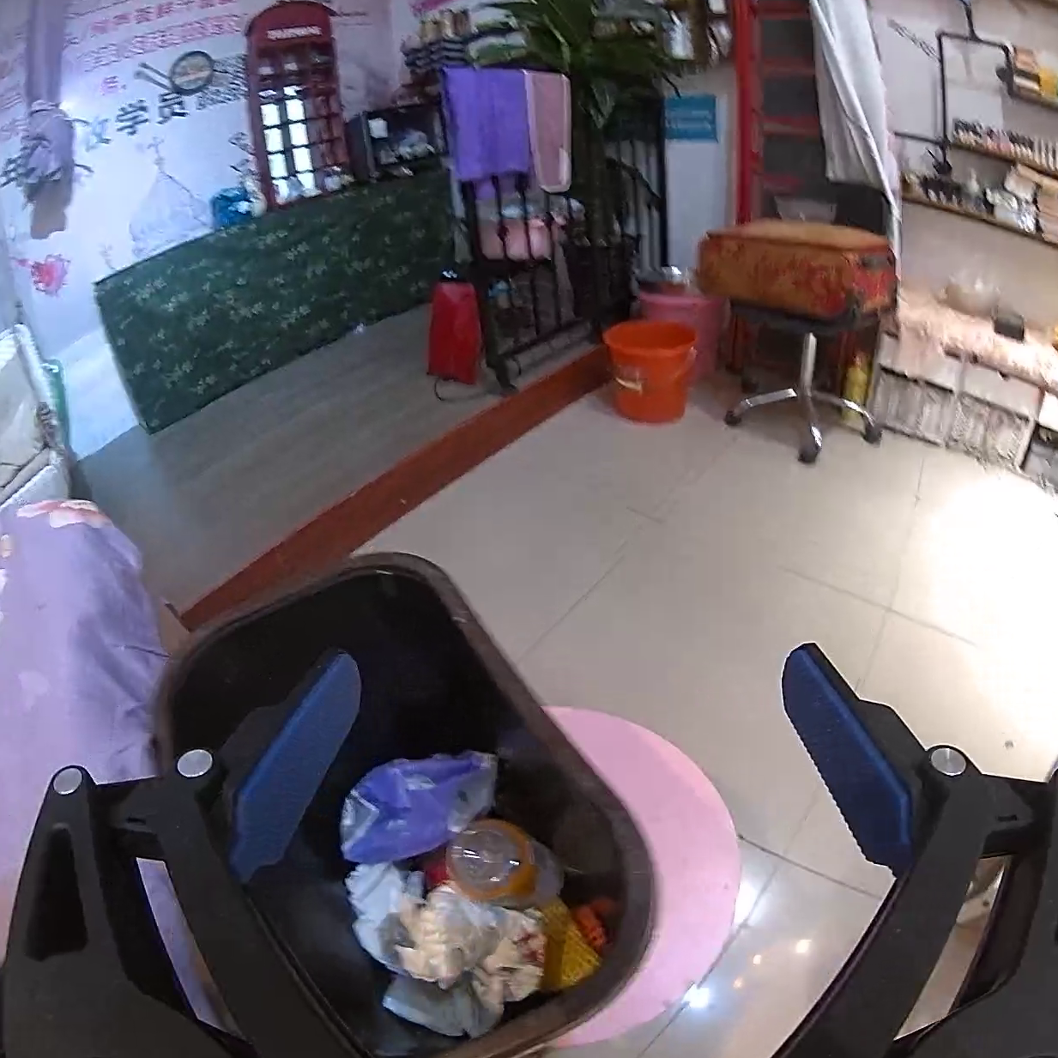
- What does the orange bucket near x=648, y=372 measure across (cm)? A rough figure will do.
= 26
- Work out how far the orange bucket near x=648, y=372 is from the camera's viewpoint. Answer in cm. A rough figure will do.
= 153
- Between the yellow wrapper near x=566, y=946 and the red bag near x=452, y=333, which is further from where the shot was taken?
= red bag
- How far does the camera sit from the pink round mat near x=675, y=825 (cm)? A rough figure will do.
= 40
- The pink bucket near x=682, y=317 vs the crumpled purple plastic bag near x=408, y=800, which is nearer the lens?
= crumpled purple plastic bag
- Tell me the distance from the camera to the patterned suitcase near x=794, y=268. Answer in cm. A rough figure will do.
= 115
